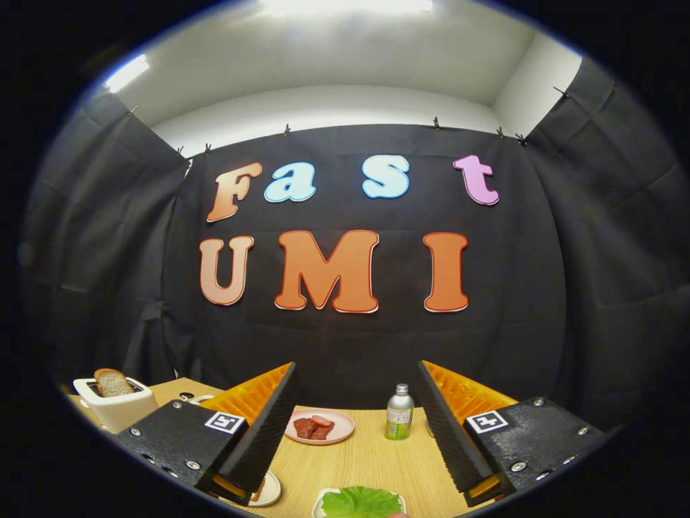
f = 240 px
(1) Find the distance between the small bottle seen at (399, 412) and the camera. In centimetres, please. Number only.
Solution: 40.7
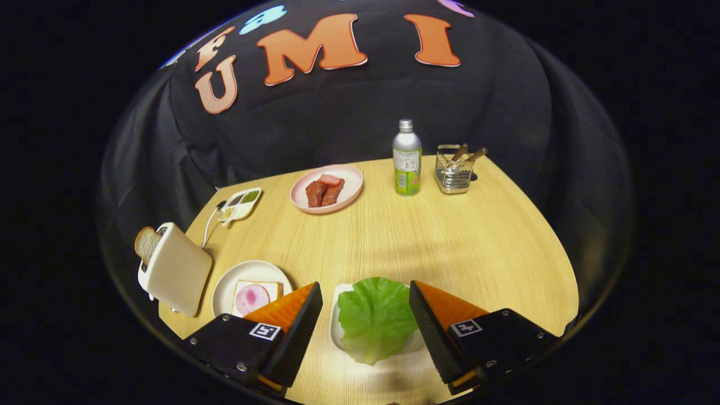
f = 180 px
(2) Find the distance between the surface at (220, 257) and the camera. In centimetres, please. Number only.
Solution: 35.9
